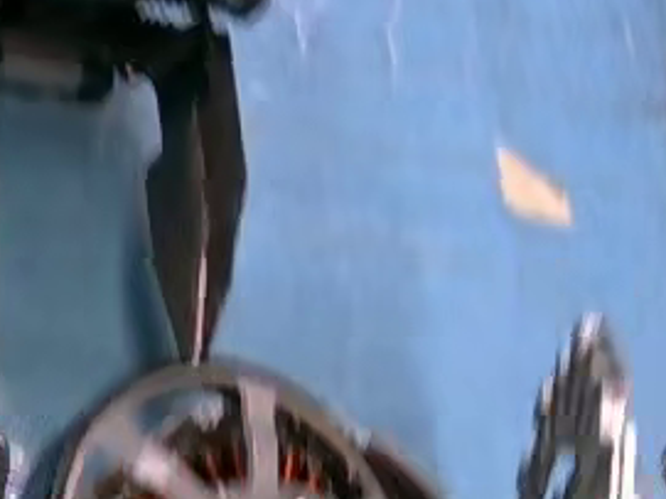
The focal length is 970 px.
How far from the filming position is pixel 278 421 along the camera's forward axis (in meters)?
0.20

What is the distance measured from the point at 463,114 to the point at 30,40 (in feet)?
0.59

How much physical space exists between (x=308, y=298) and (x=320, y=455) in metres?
0.08

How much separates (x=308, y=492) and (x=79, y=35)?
109mm

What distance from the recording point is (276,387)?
20.4 cm

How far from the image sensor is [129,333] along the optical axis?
0.810ft

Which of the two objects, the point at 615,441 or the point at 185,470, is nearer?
the point at 615,441

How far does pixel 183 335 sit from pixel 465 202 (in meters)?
0.16

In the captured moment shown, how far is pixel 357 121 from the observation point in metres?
0.33

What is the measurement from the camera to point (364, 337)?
0.914ft

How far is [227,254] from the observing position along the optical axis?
0.652 feet

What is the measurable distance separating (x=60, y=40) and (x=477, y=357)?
0.15 meters

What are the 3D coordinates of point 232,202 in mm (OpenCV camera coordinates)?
(-21, -9, 204)

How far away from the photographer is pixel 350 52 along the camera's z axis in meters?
0.35

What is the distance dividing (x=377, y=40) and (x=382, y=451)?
18.5cm

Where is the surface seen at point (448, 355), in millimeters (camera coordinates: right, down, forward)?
(34, 32, 289)

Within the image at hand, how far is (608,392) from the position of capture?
0.14 meters

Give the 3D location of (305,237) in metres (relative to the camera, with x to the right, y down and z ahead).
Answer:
(-0.008, -0.003, 0.290)

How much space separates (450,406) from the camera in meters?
0.28
